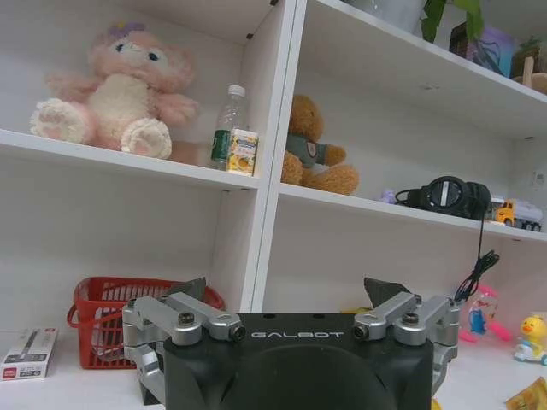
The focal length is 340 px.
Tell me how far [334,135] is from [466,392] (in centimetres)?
63.8

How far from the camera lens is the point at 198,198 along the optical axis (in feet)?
2.459

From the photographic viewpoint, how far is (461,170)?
1063 millimetres

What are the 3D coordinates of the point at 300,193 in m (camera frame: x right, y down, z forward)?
(0.053, -0.024, 0.584)

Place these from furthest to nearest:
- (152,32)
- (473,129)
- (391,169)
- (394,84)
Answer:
(473,129) > (391,169) > (394,84) > (152,32)

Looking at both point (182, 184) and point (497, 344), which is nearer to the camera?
point (182, 184)

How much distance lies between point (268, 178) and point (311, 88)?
40.2 centimetres

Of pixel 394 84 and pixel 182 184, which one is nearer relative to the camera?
pixel 182 184

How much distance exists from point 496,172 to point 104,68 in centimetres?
119.3

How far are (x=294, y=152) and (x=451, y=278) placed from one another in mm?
710

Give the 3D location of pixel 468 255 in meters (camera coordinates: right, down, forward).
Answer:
(0.646, 0.158, 1.084)

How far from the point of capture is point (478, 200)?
2.557 ft

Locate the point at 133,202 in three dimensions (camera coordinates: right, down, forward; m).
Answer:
(-0.285, -0.010, 0.699)

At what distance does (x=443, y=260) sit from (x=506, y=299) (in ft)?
0.966

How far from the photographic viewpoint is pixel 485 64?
84.9 centimetres

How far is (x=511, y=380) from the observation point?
74.6 cm

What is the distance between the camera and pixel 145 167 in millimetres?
486

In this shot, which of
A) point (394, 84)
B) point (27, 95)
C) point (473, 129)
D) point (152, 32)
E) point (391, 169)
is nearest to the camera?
point (27, 95)

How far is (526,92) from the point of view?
0.809 m

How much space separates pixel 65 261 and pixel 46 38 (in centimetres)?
43.0

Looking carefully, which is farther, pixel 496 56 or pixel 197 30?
pixel 496 56

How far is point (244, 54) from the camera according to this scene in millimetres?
775

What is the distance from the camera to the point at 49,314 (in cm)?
64.9
